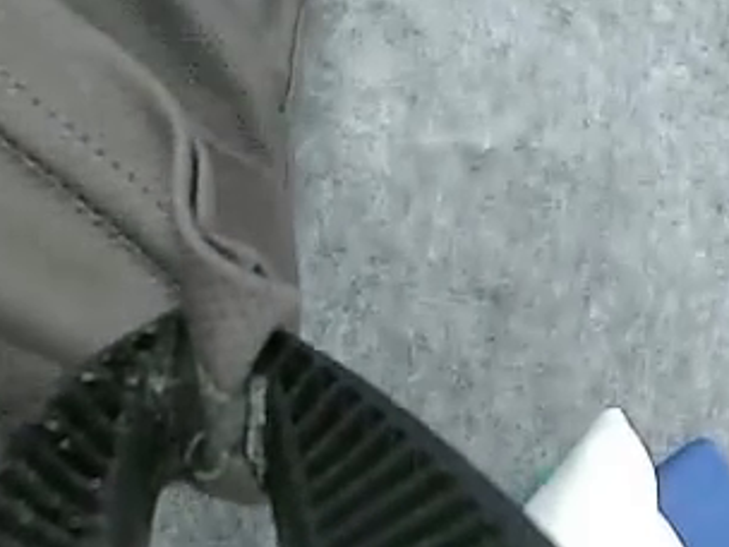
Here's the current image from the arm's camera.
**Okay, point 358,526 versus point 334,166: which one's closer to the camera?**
point 358,526

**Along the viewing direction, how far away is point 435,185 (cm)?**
25.0

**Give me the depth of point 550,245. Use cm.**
26.1

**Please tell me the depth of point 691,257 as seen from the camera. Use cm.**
27.8

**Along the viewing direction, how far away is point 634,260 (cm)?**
27.1

